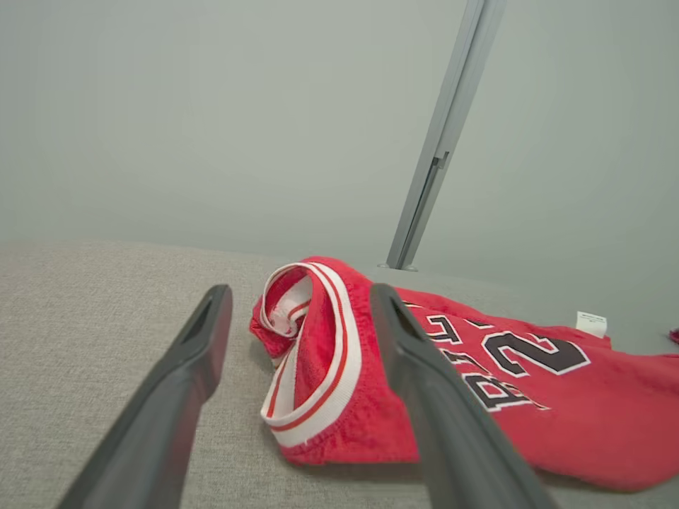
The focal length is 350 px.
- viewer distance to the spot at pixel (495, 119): 27.5 inches
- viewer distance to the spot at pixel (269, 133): 24.5 inches
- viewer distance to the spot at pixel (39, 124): 21.1 inches
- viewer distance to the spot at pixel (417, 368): 3.0 inches
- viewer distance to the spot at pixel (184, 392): 2.7 inches
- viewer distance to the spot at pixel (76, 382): 8.2 inches
